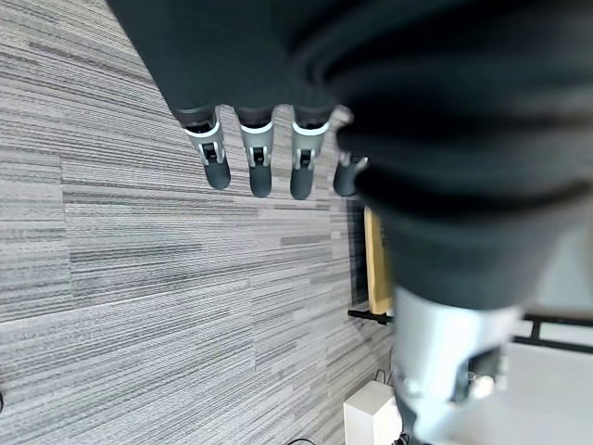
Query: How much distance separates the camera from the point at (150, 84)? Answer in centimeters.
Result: 65.1 centimeters
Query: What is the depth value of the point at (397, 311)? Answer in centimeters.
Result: 6.8 centimeters
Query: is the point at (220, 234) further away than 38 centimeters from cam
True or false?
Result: True
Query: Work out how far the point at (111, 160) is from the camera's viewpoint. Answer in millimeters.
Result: 592 millimeters
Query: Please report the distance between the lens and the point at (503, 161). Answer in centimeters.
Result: 4.6 centimeters
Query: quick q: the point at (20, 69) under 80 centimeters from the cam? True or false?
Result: True
